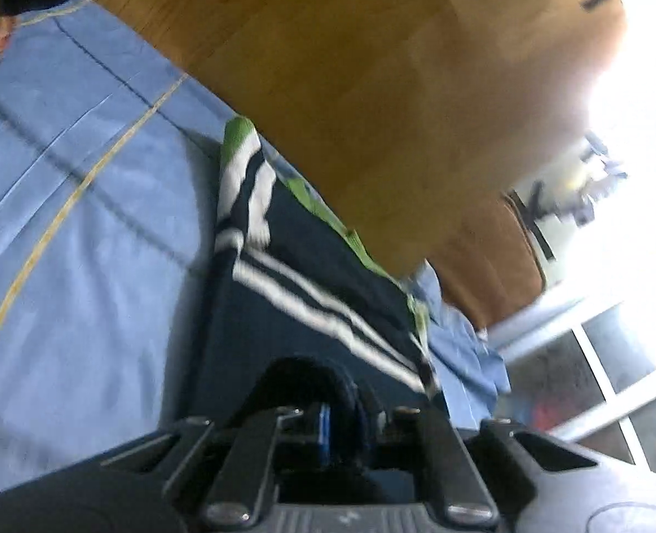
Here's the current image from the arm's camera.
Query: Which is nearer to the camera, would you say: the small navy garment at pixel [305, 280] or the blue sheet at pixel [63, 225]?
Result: the blue sheet
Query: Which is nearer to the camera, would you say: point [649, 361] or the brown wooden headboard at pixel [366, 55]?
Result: the brown wooden headboard at pixel [366, 55]
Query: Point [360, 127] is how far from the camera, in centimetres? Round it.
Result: 51 centimetres
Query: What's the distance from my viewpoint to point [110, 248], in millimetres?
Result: 214 millimetres
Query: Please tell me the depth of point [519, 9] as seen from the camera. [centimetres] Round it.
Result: 41 centimetres
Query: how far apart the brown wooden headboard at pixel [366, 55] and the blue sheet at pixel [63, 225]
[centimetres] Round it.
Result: 39 centimetres
